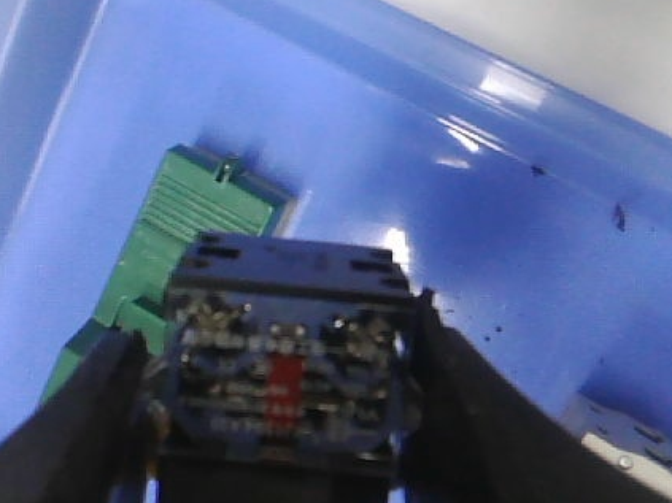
Depth to the surface at column 208, row 211, please. In millimetres, please.
Roughly 258 mm from the viewpoint.
Depth to the surface at column 626, row 107, please. In millimetres, please.
Roughly 255 mm from the viewpoint.
Depth to the surface at column 237, row 270, please. In millimetres, please.
Roughly 114 mm from the viewpoint.
Depth to the surface at column 512, row 202, please. In millimetres, please.
Roughly 265 mm from the viewpoint.
